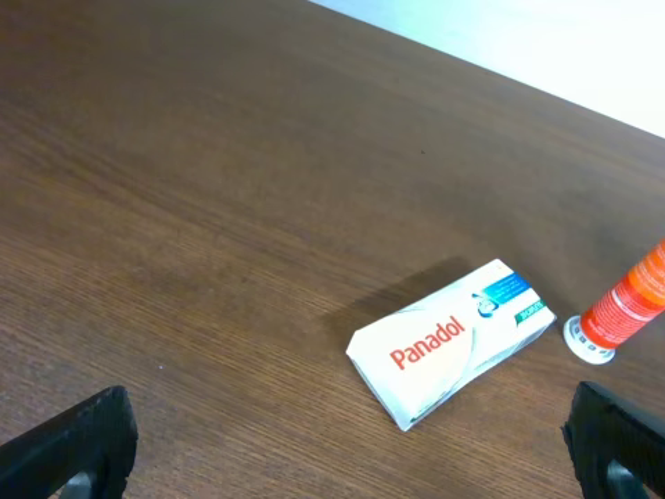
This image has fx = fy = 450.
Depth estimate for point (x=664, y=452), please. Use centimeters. 6.5 cm.
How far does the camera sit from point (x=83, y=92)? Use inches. Roughly 14.2 in from the viewpoint.
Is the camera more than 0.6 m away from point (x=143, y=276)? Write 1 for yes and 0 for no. 0
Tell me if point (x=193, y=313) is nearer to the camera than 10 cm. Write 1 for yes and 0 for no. 0
